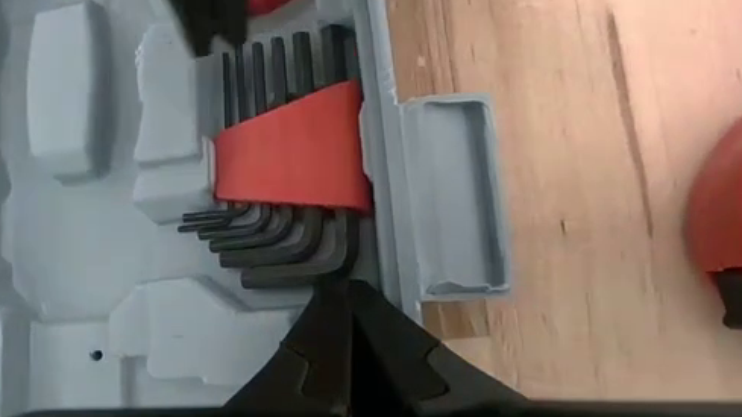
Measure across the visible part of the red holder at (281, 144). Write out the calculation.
Real span ≈ 3.2 cm
Opposite edges: (214, 147), (360, 147)
Span in pixels = 360 − 214 = 146 px
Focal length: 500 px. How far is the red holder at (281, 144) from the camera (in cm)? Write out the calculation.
Distance = focal length × real span / span in pixels = 500 × 3.2 / 146 = 11.0 cm
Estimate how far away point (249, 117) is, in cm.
11.4
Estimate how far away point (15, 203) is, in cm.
13.1
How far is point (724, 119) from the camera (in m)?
0.105
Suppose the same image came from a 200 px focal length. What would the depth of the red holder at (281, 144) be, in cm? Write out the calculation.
Distance = focal length × real span / span in pixels = 200 × 3.2 / 146 = 4.4 cm
